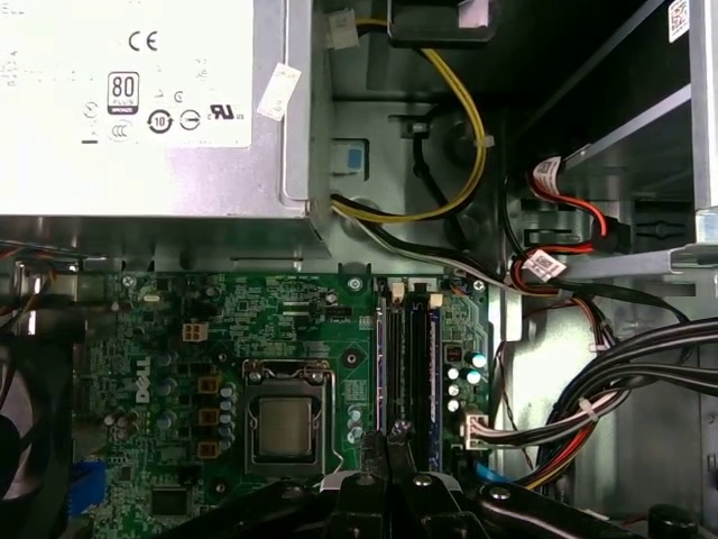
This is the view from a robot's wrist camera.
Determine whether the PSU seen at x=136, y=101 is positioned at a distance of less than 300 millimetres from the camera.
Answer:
Yes
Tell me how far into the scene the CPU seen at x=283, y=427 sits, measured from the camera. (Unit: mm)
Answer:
Roughly 252 millimetres
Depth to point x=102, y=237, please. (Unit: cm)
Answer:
Roughly 17.2 centimetres
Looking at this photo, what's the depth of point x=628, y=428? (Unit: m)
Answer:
Roughly 0.278 metres
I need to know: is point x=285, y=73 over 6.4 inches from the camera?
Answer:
No
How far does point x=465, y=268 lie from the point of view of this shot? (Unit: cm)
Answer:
Roughly 25.6 centimetres
